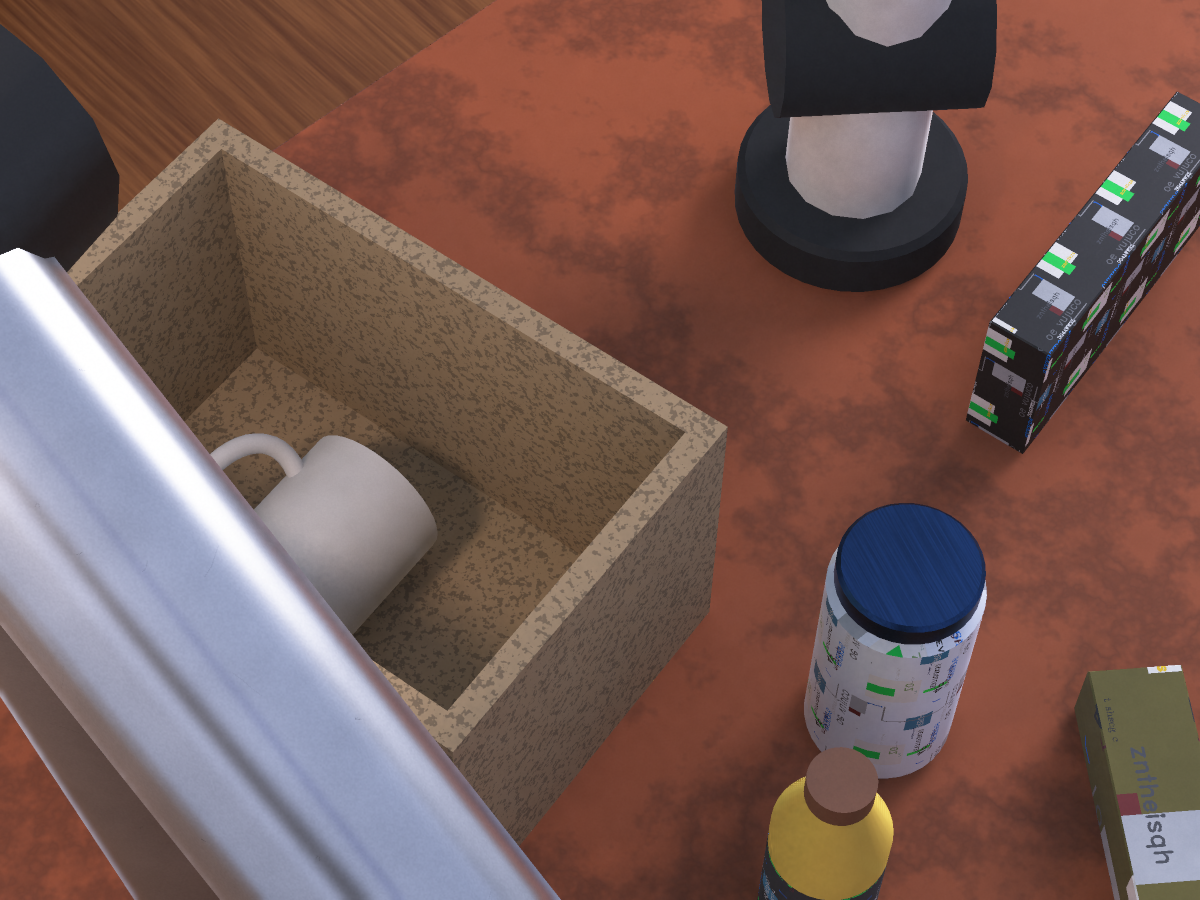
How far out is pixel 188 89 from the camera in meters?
2.300

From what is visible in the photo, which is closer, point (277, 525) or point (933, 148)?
point (277, 525)

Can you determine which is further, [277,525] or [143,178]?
[143,178]

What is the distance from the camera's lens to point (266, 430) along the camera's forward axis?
132.7cm

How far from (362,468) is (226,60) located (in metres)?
1.177

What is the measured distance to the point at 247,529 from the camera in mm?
658

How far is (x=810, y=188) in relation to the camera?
4.468 ft

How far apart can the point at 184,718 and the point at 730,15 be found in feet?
3.059

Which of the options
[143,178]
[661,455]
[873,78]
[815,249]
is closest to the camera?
[661,455]

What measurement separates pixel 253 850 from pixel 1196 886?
24.95 inches

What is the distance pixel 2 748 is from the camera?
1229 mm

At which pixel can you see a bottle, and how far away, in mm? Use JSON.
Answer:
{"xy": [828, 833], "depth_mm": 1061}

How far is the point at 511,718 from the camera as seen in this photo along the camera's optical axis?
3.567 ft

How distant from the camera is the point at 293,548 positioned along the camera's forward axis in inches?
47.23

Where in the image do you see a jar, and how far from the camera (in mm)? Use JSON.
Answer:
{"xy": [895, 636], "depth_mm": 1107}

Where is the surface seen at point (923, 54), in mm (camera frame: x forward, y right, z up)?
(1248, 160, 195)

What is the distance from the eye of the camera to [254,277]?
129.4cm

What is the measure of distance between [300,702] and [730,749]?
2.008 ft

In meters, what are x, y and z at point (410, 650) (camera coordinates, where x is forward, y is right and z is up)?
(1.257, -0.094, -0.100)
